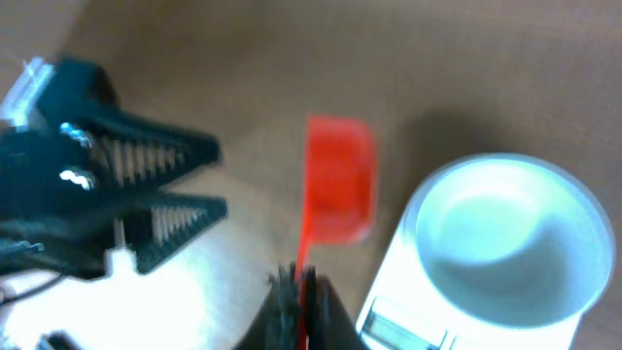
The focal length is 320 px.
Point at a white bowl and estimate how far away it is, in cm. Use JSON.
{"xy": [515, 239], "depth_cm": 25.2}
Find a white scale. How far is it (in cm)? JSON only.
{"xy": [409, 320], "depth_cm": 28.4}
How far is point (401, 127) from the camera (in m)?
0.349
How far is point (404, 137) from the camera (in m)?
0.345
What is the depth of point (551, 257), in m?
0.235
